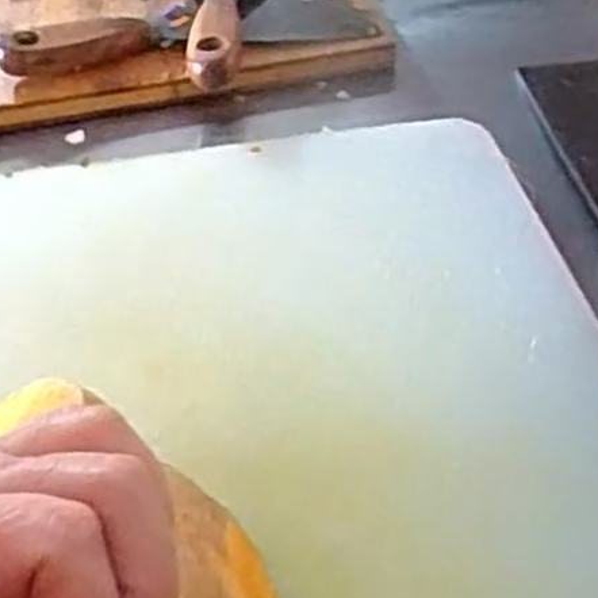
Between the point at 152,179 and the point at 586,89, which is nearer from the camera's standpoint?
the point at 152,179

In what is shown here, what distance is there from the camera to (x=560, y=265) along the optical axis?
18.30 inches

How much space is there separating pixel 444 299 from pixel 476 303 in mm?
14

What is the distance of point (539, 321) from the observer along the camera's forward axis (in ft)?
1.45

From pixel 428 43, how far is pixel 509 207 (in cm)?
18.2

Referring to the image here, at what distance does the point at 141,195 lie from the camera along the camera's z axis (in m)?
0.50

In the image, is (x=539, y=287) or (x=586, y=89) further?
(x=586, y=89)

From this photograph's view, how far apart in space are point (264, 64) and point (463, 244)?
0.617 ft

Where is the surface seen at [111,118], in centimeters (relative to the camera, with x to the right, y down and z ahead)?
(-10.5, -10.1, 57.4)

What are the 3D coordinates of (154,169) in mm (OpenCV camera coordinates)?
(-72, -65, 517)

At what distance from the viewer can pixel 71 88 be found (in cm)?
57.3

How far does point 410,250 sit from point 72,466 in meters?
0.26

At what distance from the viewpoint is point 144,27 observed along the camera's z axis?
58.8 cm

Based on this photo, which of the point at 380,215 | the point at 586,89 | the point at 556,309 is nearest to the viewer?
the point at 556,309

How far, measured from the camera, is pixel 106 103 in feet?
1.89

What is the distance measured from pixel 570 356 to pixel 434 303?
0.06 m

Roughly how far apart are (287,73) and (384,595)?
1.094 ft

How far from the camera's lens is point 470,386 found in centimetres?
42.1

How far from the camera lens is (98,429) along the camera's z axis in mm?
262

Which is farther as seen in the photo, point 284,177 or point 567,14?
point 567,14

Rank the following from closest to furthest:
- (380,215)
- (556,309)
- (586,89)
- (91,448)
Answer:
(91,448)
(556,309)
(380,215)
(586,89)

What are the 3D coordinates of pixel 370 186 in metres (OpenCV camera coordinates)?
(0.035, -0.056, 0.509)

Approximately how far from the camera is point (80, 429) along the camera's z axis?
262mm
